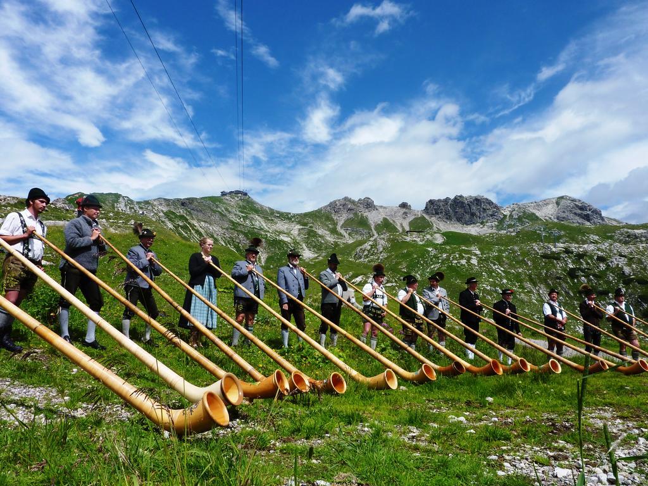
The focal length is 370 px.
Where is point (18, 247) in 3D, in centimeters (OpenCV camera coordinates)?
(-628, 10, 753)

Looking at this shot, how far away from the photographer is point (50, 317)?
973 centimetres

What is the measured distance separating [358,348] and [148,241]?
7496mm

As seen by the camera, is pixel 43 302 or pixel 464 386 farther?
pixel 43 302

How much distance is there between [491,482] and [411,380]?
163 inches

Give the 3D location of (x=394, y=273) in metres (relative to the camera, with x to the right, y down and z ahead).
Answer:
(14.42, 6.27, 75.00)

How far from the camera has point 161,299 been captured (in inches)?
599

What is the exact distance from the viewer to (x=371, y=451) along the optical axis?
438 cm

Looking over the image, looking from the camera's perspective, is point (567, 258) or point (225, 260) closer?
point (225, 260)

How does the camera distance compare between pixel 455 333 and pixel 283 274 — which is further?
pixel 455 333

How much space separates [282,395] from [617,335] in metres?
16.2

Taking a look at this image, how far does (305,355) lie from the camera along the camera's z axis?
390 inches

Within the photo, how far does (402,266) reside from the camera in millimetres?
77625

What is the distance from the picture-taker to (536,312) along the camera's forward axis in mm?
50031

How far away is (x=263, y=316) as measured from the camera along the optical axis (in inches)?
619

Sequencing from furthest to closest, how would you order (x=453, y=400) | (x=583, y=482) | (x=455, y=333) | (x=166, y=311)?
(x=455, y=333) > (x=166, y=311) > (x=453, y=400) > (x=583, y=482)

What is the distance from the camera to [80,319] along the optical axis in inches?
420

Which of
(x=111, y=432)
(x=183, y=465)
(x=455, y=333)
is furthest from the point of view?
(x=455, y=333)

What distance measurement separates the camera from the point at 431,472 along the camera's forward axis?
13.3 ft

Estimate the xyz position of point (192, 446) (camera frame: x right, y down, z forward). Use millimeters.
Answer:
(-1377, 2134, 3848)

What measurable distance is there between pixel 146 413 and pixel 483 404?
602 cm

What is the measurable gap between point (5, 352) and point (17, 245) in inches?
85.0

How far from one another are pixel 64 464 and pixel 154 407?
2.80 feet
